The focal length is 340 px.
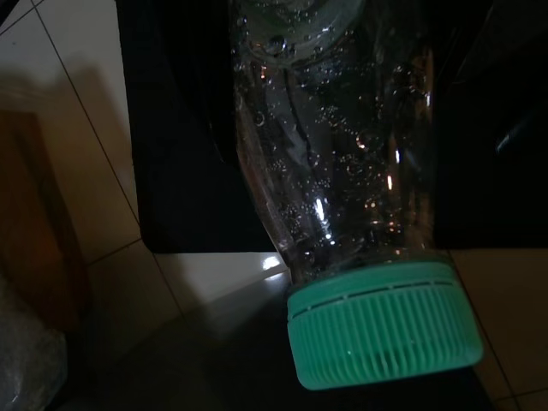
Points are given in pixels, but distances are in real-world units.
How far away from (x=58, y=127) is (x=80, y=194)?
176 millimetres

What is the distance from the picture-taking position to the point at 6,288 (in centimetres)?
52.9

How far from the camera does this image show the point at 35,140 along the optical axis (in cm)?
81.4

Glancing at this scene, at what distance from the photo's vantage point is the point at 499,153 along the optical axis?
1.987ft

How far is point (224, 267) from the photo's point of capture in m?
0.760

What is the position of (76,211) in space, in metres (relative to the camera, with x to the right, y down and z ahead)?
(-0.497, 0.003, 0.843)

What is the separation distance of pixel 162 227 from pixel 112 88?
34.3 centimetres

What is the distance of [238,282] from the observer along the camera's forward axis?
75.5 centimetres

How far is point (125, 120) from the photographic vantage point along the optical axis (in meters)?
0.783

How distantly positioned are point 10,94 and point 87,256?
1.492 feet

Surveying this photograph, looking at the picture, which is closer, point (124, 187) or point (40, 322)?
point (40, 322)

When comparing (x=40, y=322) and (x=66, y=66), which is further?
(x=66, y=66)

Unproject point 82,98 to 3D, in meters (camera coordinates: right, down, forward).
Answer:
(-0.462, -0.268, 0.807)

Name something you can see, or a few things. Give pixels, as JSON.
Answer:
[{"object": "ribbed green cap", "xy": [381, 323]}]

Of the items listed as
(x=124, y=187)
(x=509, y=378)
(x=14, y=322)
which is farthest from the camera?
(x=124, y=187)

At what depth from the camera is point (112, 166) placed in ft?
2.644

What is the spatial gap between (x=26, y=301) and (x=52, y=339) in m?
0.080

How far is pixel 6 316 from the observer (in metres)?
0.503
